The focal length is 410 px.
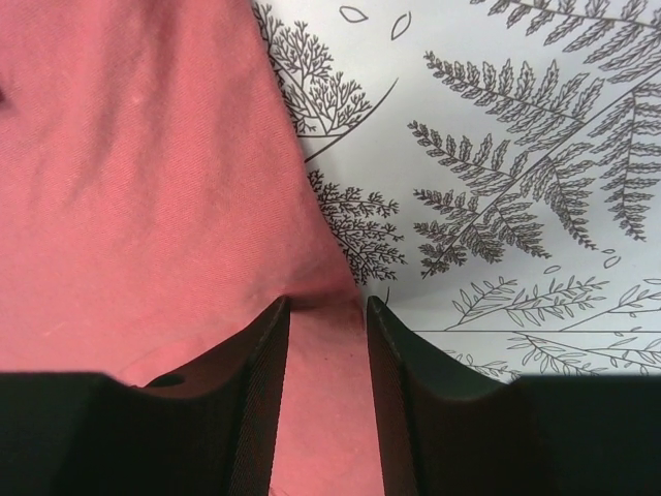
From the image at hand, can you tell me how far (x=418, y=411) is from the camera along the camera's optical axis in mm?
56

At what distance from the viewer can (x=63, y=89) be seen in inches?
4.97

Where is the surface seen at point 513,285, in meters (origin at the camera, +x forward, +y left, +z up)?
(0.137, -0.062, -0.011)

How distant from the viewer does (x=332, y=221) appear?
0.449 feet

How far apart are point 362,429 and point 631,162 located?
0.162 m

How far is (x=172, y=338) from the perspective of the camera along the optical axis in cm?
19.1

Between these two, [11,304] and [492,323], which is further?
[11,304]

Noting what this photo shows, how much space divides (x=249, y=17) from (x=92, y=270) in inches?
5.00

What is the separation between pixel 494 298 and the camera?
0.142m

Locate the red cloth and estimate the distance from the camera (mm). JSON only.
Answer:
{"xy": [135, 176], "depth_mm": 141}

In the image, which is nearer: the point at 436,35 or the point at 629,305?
the point at 436,35

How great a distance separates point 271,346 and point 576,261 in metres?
0.099

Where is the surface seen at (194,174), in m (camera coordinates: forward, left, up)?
(0.136, 0.046, 0.026)

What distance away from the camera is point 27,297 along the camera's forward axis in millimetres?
195

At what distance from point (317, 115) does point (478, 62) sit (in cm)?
4.5

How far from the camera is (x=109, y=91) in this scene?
0.124 meters

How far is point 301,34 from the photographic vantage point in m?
0.105

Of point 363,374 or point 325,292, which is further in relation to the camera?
point 363,374
